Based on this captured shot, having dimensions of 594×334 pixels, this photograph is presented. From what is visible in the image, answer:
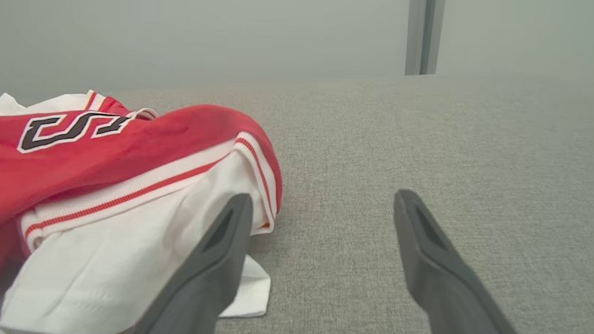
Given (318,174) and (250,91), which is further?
(250,91)

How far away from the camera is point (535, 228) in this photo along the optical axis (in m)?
0.206

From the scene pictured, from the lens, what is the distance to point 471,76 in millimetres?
419

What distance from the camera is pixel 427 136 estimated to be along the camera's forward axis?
293 mm

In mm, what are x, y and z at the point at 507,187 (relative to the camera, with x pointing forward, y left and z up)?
(235, -146, -15)

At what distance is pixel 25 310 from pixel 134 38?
2.359 feet

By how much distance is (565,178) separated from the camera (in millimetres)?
240

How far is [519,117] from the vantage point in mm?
317

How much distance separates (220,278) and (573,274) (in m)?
0.198

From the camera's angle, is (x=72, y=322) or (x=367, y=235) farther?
(x=367, y=235)

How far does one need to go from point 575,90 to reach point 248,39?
567 millimetres

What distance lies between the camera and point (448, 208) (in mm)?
222

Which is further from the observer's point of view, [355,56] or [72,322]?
[355,56]

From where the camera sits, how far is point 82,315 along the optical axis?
141 millimetres

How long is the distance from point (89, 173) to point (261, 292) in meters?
0.103

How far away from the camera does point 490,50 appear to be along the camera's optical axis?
0.704 meters

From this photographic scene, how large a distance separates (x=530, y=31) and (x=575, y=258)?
664 mm

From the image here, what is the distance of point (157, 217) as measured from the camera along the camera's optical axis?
161mm

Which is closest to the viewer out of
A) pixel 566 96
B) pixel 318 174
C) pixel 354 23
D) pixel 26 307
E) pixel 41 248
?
pixel 26 307

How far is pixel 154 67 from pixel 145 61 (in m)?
0.020

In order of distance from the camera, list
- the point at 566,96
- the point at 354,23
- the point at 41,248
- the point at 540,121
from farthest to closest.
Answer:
1. the point at 354,23
2. the point at 566,96
3. the point at 540,121
4. the point at 41,248

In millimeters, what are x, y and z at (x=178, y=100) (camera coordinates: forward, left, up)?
(409, 135, 75)

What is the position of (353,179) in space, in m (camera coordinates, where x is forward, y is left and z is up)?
(0.251, -0.040, -0.009)
